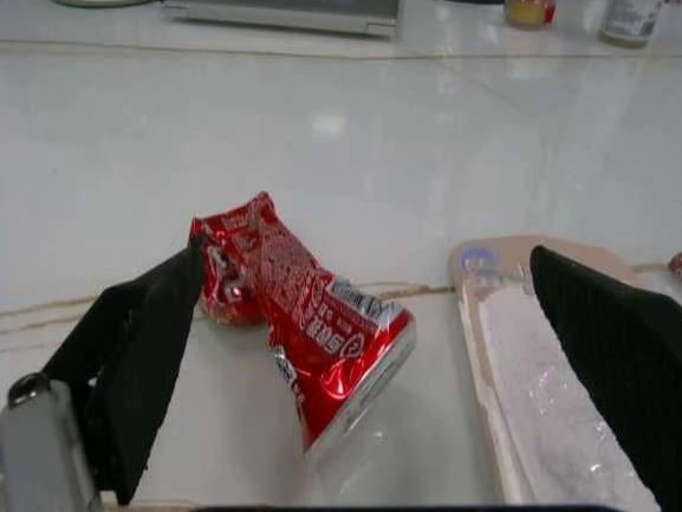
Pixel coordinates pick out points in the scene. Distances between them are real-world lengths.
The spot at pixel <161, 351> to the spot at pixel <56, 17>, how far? About 591 millimeters
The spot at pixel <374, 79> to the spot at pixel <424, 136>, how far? About 97 millimeters
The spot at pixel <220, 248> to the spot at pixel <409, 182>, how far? About 141 millimeters
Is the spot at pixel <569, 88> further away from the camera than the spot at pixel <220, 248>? Yes
